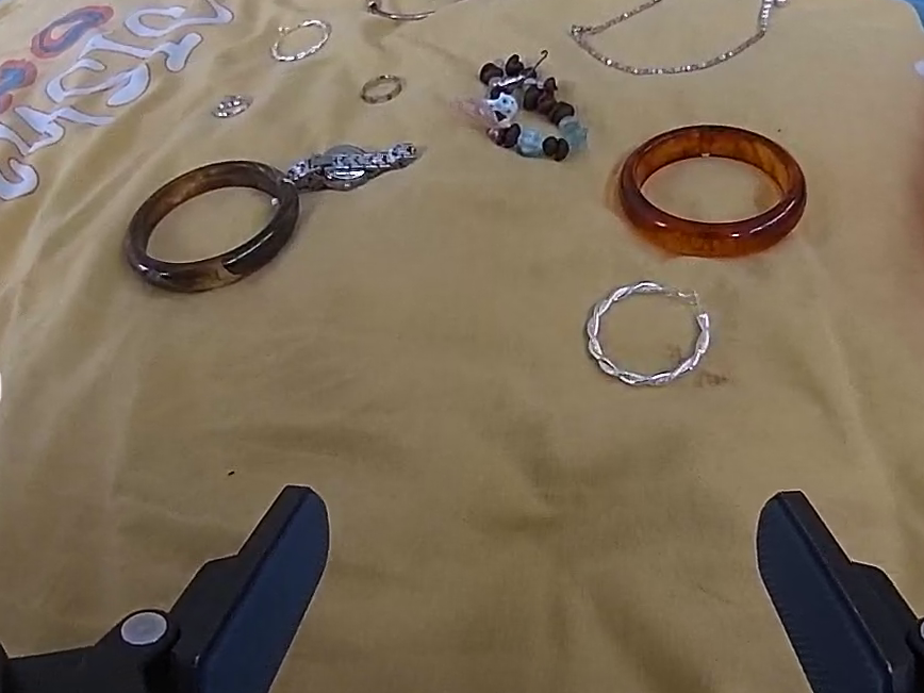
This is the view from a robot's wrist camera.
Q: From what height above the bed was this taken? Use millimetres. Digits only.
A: 164
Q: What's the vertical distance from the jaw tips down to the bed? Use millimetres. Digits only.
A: 40
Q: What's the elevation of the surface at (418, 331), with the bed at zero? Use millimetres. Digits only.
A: 0
